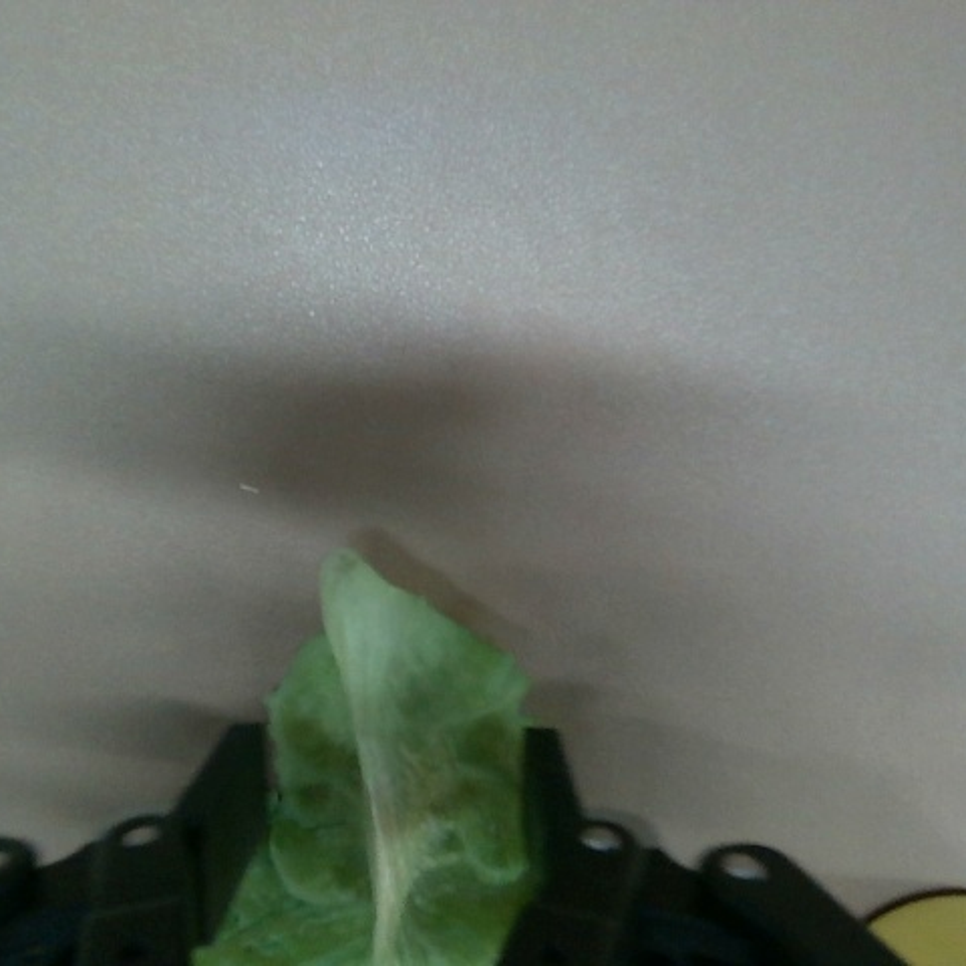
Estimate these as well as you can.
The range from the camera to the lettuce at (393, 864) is 5.9 inches.
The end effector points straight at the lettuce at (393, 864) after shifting 0.0 inches to the left and 0.5 inches down.
